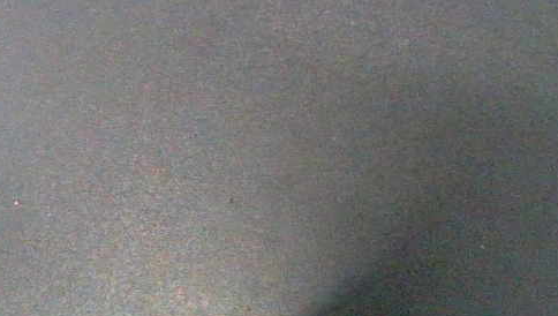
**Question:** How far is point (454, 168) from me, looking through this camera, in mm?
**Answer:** Point (454, 168) sits about 107 mm away.

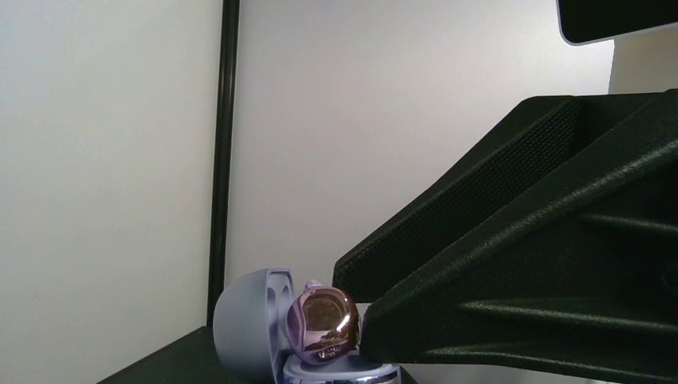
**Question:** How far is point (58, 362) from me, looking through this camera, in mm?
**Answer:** Point (58, 362) sits about 589 mm away.

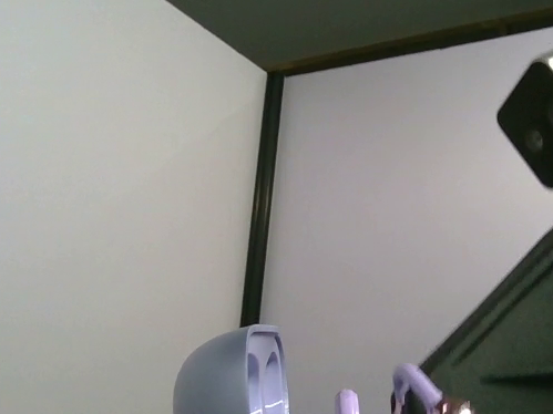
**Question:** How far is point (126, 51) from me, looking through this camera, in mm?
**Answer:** Point (126, 51) sits about 823 mm away.

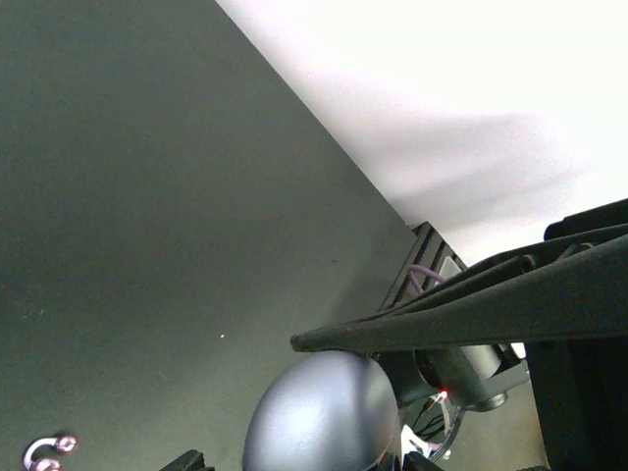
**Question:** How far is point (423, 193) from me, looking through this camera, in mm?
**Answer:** Point (423, 193) sits about 701 mm away.

